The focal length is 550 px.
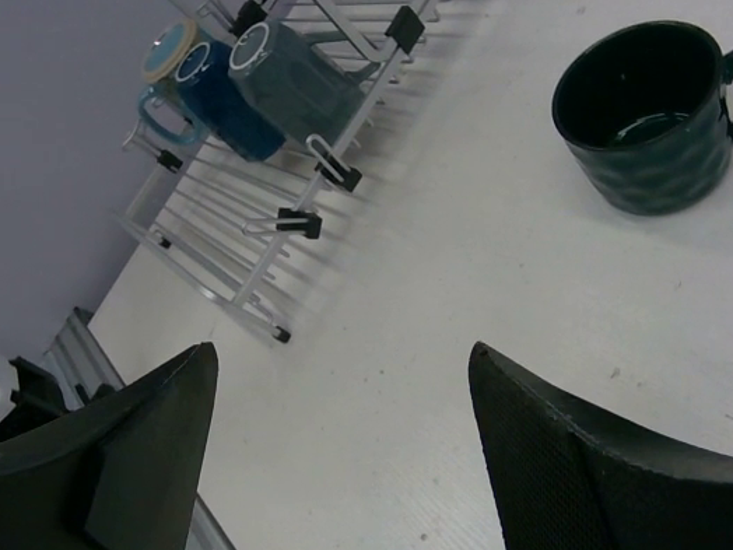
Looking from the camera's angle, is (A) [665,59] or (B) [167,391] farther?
(A) [665,59]

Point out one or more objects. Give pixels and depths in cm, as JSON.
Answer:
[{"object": "light blue mug", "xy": [167, 53], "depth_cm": 55.8}, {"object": "dark green mug", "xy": [649, 116], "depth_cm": 37.7}]

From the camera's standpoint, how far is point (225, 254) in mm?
625

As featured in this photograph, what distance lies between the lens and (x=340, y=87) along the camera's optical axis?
489 mm

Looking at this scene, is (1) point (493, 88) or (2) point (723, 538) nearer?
(2) point (723, 538)

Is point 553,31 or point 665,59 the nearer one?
point 665,59

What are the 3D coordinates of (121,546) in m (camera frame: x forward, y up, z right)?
(0.080, -0.041, -0.037)

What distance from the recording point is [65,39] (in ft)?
2.141

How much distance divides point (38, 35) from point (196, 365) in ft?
2.274

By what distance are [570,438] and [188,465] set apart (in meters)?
0.077

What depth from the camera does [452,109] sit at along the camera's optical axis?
1.679 ft

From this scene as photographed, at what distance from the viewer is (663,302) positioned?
33.6 centimetres

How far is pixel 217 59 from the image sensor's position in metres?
0.500

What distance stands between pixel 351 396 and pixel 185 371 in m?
0.336

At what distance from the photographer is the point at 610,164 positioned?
0.316 meters

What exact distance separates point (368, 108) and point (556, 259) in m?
0.210

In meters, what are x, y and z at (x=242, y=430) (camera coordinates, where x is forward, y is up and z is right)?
(0.496, -0.141, -0.113)

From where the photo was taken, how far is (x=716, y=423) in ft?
0.968
